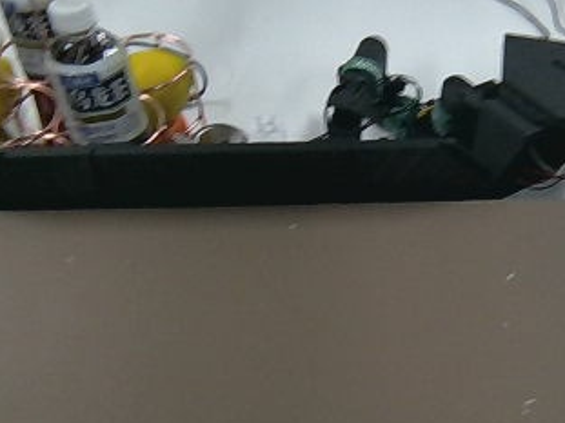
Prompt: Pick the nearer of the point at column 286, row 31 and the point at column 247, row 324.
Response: Closer: the point at column 247, row 324

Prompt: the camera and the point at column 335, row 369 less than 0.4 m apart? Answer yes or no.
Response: no

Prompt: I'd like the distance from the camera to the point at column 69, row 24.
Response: It's about 0.660 m away.

